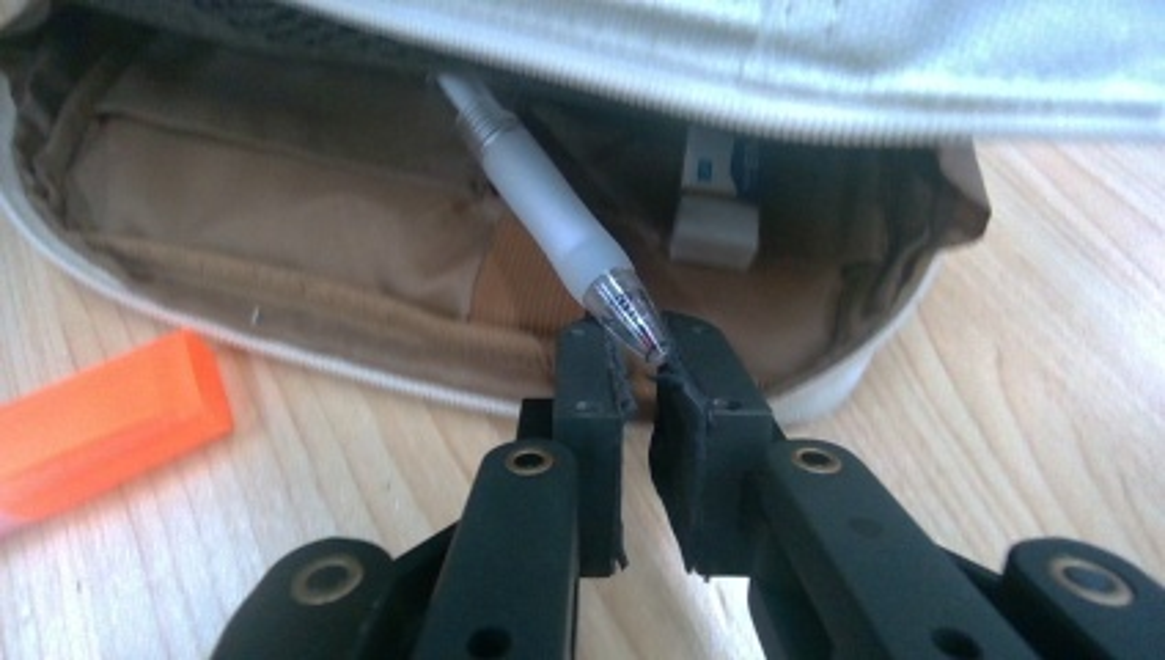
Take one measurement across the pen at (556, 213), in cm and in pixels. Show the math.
Physical size ≈ 1.0 cm
Opposite edges: (530, 234), (576, 198)
Apparent size = √((576 - 530)² + (234 - 198)²) = 58 px
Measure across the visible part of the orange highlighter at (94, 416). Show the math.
Physical size ≈ 2.3 cm
Opposite edges: (78, 376), (122, 482)
Apparent size = √((122 - 78)² + (482 - 376)²) = 115 px
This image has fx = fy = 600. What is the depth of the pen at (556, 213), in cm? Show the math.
Depth = focal length × physical size / apparent size = 600 × 1.0 / 58 = 10.3 cm
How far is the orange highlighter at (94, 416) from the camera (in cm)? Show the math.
Depth = focal length × physical size / apparent size = 600 × 2.3 / 115 = 12.0 cm
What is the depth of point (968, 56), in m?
0.07
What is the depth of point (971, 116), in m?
0.07
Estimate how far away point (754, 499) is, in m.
0.07
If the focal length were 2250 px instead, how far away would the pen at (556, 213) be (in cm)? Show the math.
Depth = focal length × physical size / apparent size = 2250 × 1.0 / 58 = 38.8 cm
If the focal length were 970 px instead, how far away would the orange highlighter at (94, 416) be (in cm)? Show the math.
Depth = focal length × physical size / apparent size = 970 × 2.3 / 115 = 19.4 cm
